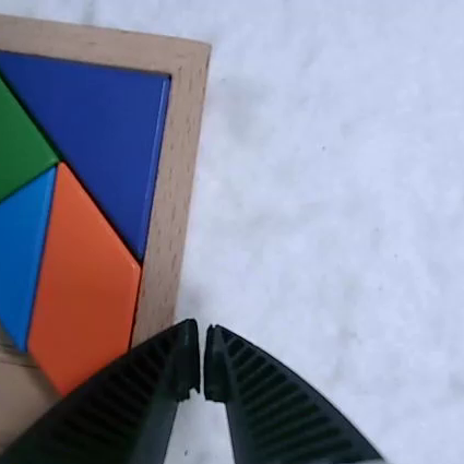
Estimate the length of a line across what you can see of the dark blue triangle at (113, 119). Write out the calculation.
Actual size ≈ 3.6 cm
Edges: (63, 158), (168, 79)
Size in pixels = √((168 − 63)² + (158 − 79)²) = 131 px
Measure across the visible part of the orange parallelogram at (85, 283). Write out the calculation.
Actual size ≈ 2.6 cm
Edges: (39, 275), (137, 292)
Size in pixels = √((137 − 39)² + (292 − 275)²) = 99 px
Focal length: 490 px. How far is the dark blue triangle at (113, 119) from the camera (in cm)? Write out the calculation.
Depth = focal length × actual size / size in pixels = 490 × 3.6 / 131 = 13.5 cm
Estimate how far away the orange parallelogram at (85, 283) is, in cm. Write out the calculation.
Depth = focal length × actual size / size in pixels = 490 × 2.6 / 99 = 12.9 cm
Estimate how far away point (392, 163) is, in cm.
14.6
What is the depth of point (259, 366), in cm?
11.2
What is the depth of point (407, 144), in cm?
14.6
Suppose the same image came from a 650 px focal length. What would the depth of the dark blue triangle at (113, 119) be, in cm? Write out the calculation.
Depth = focal length × actual size / size in pixels = 650 × 3.6 / 131 = 17.9 cm
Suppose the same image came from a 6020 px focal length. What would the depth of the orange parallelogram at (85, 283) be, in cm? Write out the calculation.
Depth = focal length × actual size / size in pixels = 6020 × 2.6 / 99 = 158.1 cm
